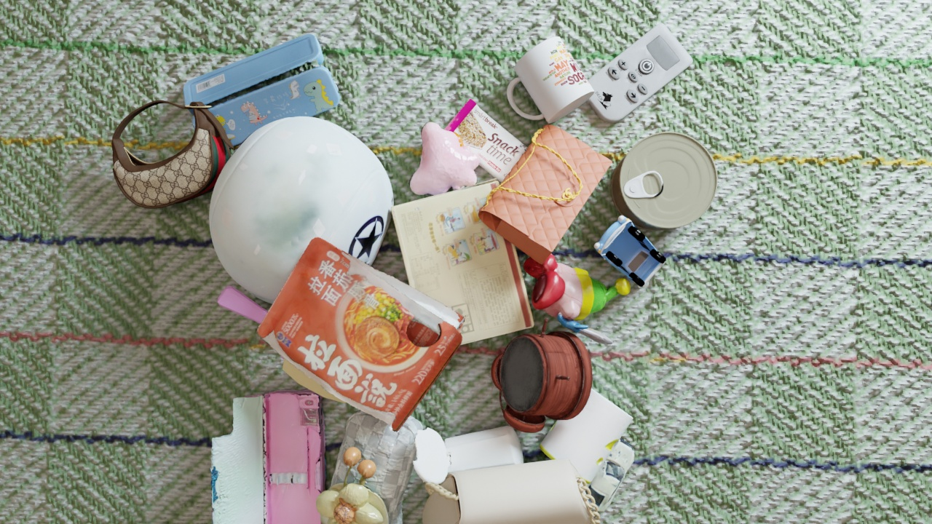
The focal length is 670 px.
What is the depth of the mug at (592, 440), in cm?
90.0
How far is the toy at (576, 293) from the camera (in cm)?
89.9
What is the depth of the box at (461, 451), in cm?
87.8
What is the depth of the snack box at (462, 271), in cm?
92.4
